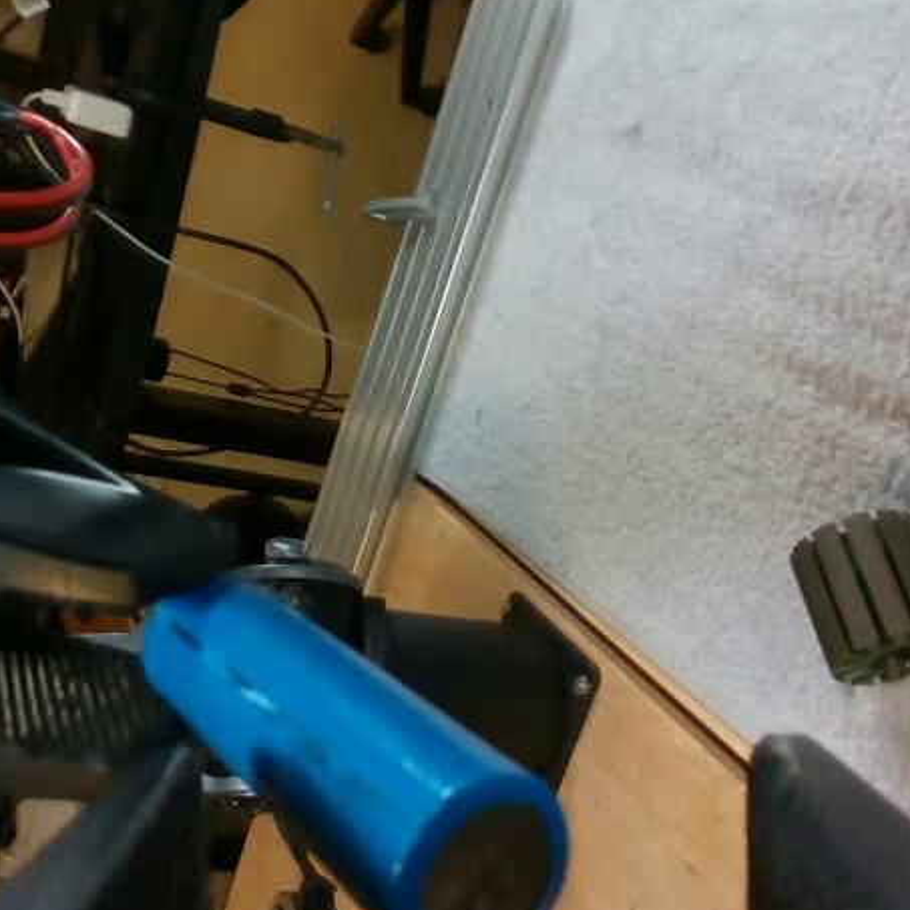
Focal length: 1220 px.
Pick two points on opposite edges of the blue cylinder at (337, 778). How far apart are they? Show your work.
Actual size ≈ 1.6 cm
Edge pixels: (301, 832), (400, 688)
Apparent size = √((400 - 301)² + (832 - 688)²) = 175 px
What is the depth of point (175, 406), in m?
1.616
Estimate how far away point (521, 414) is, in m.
0.602
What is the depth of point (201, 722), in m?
0.135
